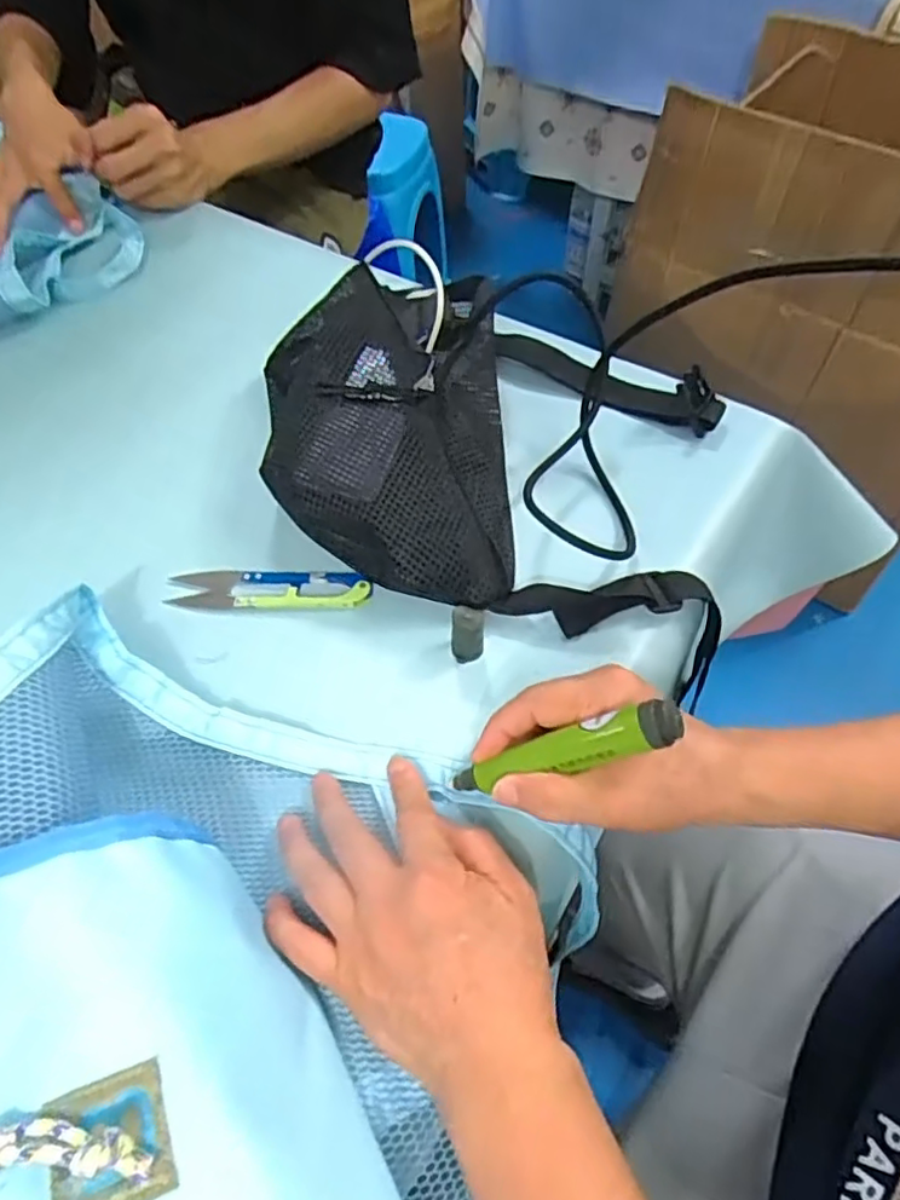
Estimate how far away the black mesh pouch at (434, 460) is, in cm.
46.1
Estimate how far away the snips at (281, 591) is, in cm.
42.9
